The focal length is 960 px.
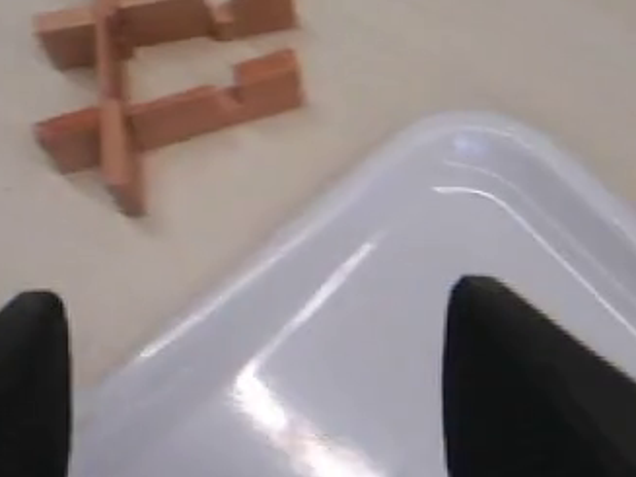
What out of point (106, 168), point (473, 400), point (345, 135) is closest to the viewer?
point (473, 400)

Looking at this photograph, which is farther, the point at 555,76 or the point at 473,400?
the point at 555,76

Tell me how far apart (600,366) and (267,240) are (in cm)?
17.1

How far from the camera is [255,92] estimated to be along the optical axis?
0.262m

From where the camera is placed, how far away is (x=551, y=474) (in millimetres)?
91

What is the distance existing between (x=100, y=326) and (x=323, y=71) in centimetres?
9.7

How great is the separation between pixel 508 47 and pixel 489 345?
0.636ft

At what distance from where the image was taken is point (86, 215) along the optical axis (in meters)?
0.266

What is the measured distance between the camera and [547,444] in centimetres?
9.1

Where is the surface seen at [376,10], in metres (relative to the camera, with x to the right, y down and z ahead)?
(0.018, -0.068, 0.287)

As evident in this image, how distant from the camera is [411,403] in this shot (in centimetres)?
25.1

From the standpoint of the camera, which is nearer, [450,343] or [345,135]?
[450,343]

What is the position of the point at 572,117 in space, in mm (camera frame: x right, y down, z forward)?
(71, -34, 276)

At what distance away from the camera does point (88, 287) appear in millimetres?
259

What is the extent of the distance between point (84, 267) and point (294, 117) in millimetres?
73

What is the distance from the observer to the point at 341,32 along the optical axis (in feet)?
0.933

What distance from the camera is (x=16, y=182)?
10.57 inches

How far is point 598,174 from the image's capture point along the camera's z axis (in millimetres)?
271

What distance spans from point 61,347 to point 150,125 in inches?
6.08

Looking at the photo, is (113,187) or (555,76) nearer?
(113,187)

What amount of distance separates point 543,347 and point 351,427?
0.153 m

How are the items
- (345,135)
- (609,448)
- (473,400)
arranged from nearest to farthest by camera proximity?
(609,448) → (473,400) → (345,135)

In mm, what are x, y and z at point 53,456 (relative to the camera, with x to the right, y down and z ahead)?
(-30, 25, 111)
